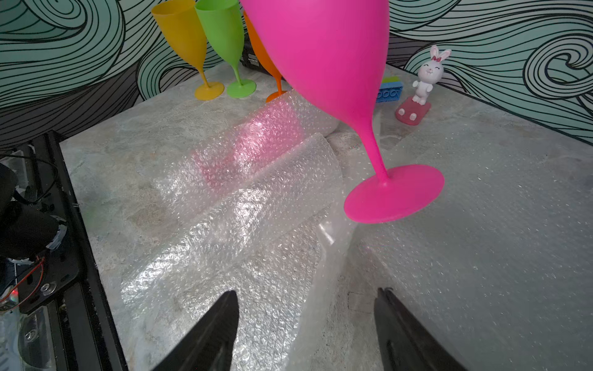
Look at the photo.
Comparing how far the spot at (415, 81) and the spot at (64, 252) are from the camera, the nearer is the spot at (64, 252).
distance from the spot at (169, 199) to the spot at (137, 183) is roughly 6.1 in
From where the picture was taken, the spot at (284, 22) is about 4.2 in away.
The spot at (64, 252) lies at a distance from the spot at (122, 335) of about 6.4 in.
Seen from the camera, the spot at (122, 335) lies at a depth of 9.8 in.
The estimated depth of the spot at (137, 183) from the camera is 14.8 in.
The distance from the camera to the spot at (169, 199) is 11.0 in.
Taking depth into account, the spot at (519, 154) and the spot at (284, 22) are 18.6 in apart.
